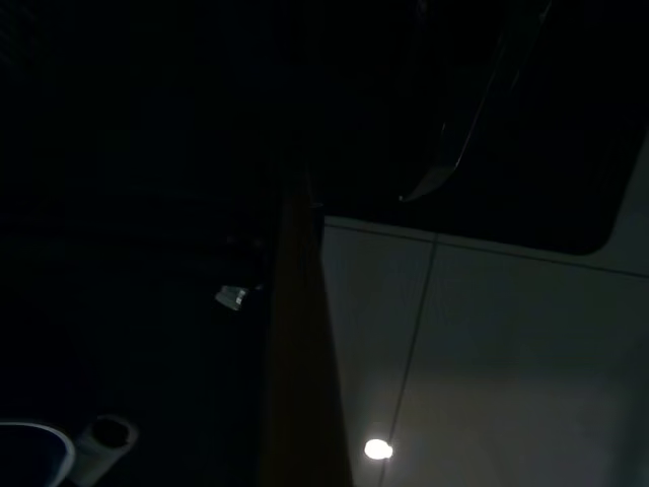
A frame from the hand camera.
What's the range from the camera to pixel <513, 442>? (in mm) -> 794 mm
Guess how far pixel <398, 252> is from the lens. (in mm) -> 694 mm
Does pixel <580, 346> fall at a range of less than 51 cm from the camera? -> No
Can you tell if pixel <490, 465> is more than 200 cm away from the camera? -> No
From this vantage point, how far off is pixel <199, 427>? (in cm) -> 76 cm
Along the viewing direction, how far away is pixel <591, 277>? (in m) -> 0.67 m
